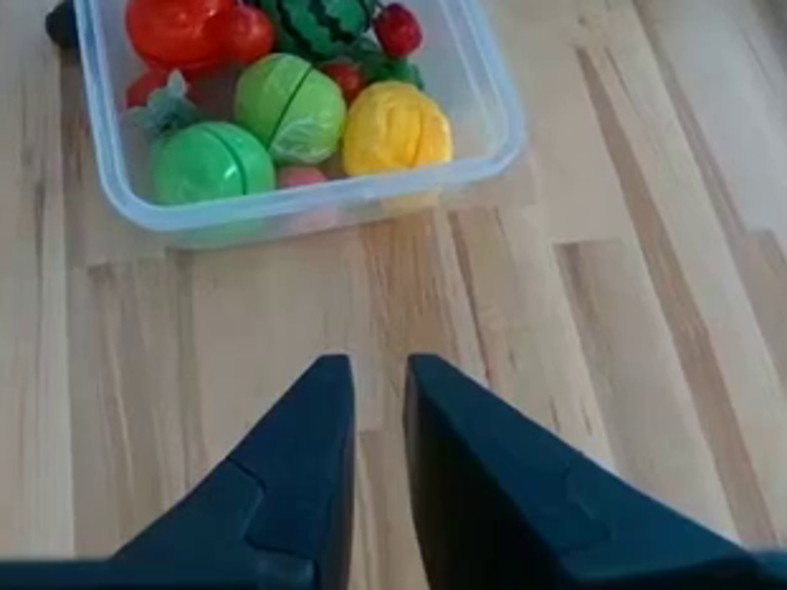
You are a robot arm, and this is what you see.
Prompt: Turned a quarter turn clockwise, would the produce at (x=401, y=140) sit above the red tomato at (x=175, y=3) in the picture?
Response: no

Prompt: Someone behind the camera is looking at the red tomato at (x=175, y=3). Which way should they turn their head to see the produce, right or left?
Response: right

